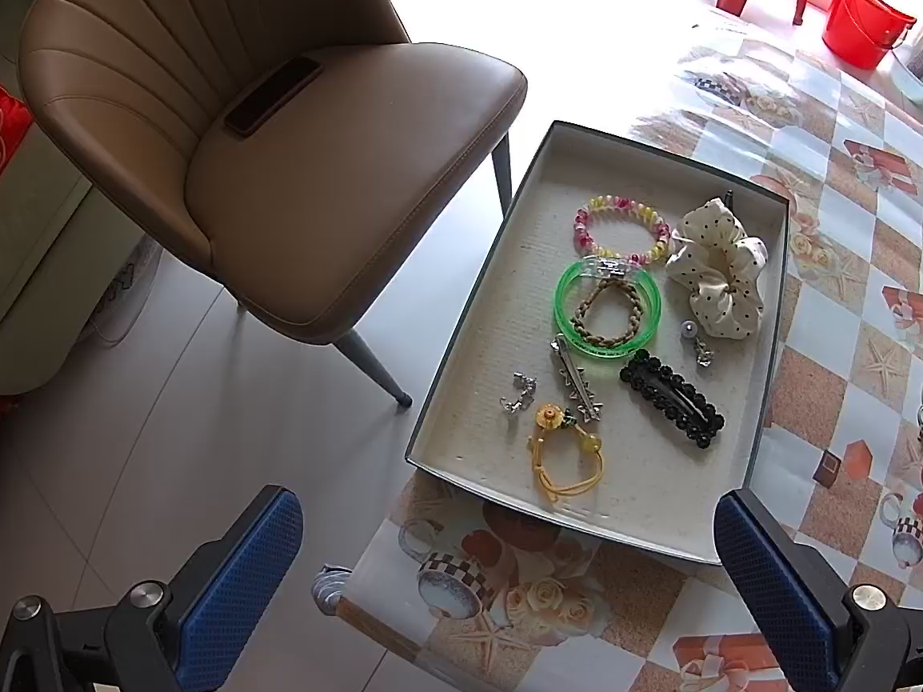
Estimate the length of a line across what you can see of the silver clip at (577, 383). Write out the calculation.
Physical size ≈ 6.3 cm
Endpoints: (553, 339), (597, 420)
Apparent size = √((597 − 553)² + (420 − 339)²) = 92 px
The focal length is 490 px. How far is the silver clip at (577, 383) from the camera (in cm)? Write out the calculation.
Distance from the camera = focal length × physical size / apparent size = 490 × 6.3 / 92 = 33.6 cm
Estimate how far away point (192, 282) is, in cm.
104.1
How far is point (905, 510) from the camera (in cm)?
28.9
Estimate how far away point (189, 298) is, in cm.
102.4
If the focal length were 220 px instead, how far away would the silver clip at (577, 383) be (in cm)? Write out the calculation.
Distance from the camera = focal length × physical size / apparent size = 220 × 6.3 / 92 = 15.1 cm
